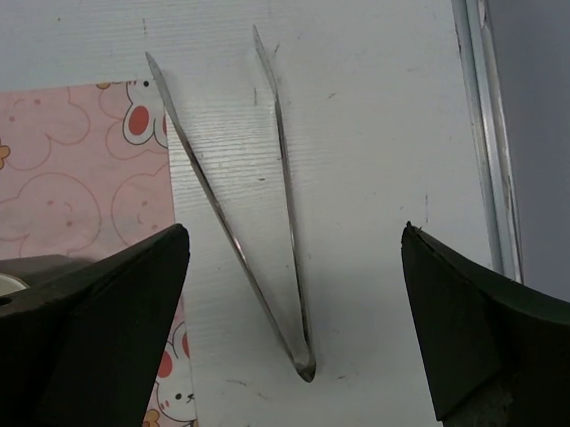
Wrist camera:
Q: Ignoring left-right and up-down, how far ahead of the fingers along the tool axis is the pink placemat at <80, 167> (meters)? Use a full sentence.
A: The approach depth from the fingertips to the pink placemat at <80, 167> is about 0.121 m.
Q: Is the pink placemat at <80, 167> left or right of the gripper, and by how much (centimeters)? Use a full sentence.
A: The side-to-side move that centers the gripper on the pink placemat at <80, 167> is 17.2 cm to the left.
